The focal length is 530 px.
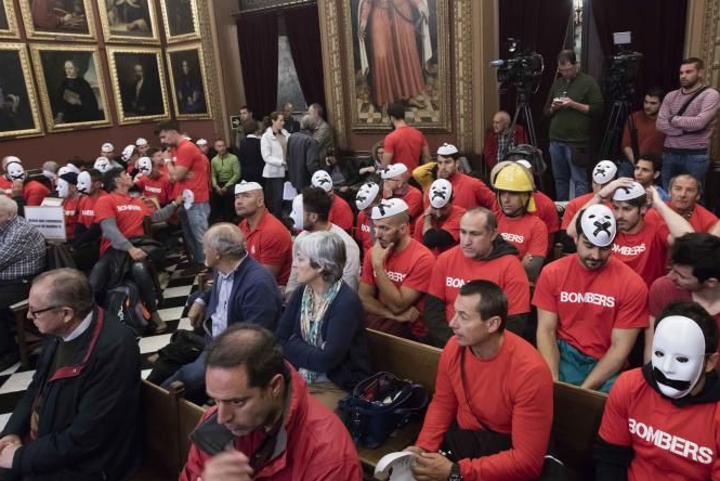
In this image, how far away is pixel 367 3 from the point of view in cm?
867

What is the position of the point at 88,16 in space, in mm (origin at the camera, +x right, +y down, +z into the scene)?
(-5383, -4485, 10886)

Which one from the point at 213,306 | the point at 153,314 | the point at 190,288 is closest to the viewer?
the point at 213,306

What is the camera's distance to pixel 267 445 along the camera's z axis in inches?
71.8

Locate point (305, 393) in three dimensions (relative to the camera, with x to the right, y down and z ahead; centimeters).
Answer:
(-18, 54, 190)

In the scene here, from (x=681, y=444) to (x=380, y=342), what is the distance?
163 centimetres

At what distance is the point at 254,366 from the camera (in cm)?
174

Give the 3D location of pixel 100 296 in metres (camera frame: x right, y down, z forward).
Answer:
(-2.69, 0.57, 5.79)

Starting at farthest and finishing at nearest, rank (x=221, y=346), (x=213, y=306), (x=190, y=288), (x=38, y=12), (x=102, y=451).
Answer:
(x=38, y=12) > (x=190, y=288) > (x=213, y=306) > (x=102, y=451) > (x=221, y=346)

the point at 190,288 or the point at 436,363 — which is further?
the point at 190,288

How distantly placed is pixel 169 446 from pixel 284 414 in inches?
50.6

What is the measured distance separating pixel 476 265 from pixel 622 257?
118 cm

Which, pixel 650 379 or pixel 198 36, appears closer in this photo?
pixel 650 379

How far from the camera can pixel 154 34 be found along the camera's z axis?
12.0 m

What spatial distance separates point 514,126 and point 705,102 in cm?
228

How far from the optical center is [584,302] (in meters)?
2.94

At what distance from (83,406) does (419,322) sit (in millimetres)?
2081

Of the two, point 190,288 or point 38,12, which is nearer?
point 190,288

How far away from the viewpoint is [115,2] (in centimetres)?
1128

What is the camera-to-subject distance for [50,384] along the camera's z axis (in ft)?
8.82

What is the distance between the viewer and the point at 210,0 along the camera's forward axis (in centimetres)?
1092

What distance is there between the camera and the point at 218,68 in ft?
37.0

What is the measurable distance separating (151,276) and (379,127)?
4843 mm
